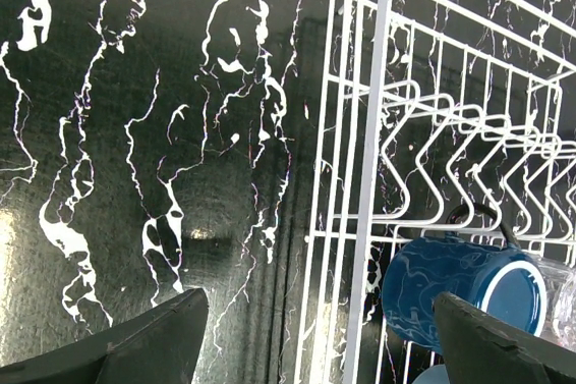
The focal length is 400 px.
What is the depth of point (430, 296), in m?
0.272
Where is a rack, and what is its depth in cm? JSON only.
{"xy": [462, 117], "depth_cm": 37.2}
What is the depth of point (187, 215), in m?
0.262
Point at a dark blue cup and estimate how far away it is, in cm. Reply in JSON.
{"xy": [496, 279], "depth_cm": 24.7}
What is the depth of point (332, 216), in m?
0.314
